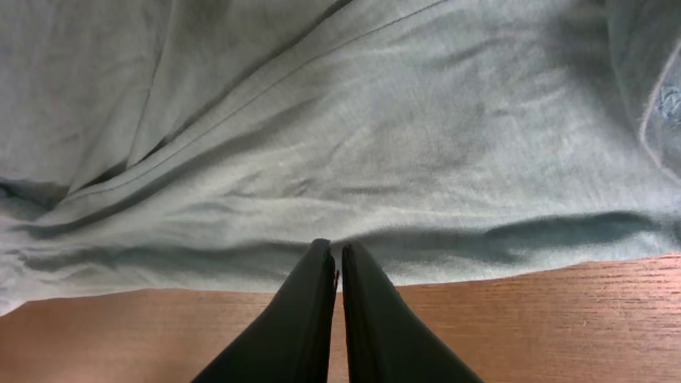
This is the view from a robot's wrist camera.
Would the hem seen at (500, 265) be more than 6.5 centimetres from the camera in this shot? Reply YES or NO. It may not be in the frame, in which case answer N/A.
YES
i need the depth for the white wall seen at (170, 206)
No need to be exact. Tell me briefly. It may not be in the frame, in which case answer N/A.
N/A
